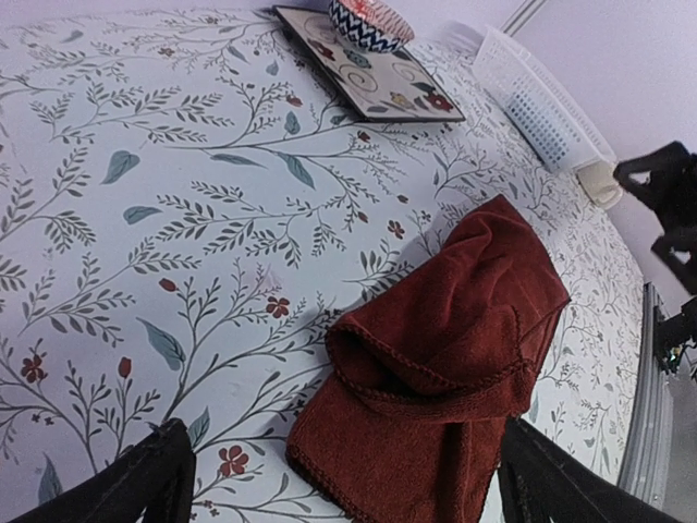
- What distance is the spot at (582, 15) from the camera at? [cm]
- 64.1 centimeters.
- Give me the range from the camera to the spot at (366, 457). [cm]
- 18.1 centimeters.
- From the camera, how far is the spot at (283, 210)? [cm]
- 24.7 centimeters.
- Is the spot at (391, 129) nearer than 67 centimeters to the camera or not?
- Yes.
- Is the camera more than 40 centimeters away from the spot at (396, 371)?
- No.
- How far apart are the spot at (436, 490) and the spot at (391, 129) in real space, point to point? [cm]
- 33.2 centimeters.
